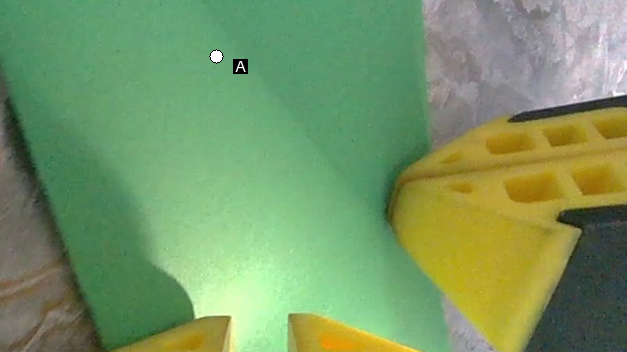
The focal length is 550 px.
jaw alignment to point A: Left: 7 millimeters, then up: 47 millimeters
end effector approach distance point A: 14 millimeters
